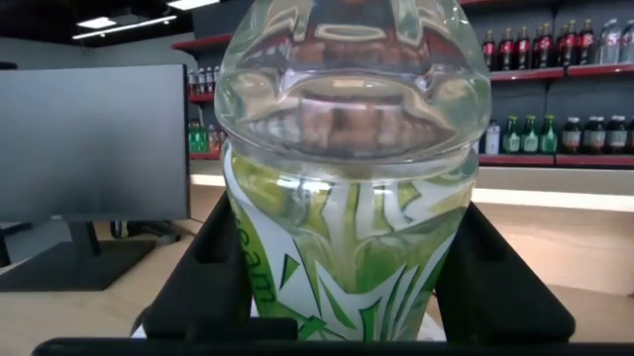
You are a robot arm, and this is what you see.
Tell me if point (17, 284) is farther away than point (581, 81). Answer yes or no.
No.
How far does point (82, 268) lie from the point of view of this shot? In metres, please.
Somewhere near 0.629 m.
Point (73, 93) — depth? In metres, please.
It's about 0.599 m away.
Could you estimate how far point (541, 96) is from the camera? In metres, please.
1.800 m from the camera.
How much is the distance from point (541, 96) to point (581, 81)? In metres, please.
Just about 0.181 m.
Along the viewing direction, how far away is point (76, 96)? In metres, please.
Estimated at 0.599 m.
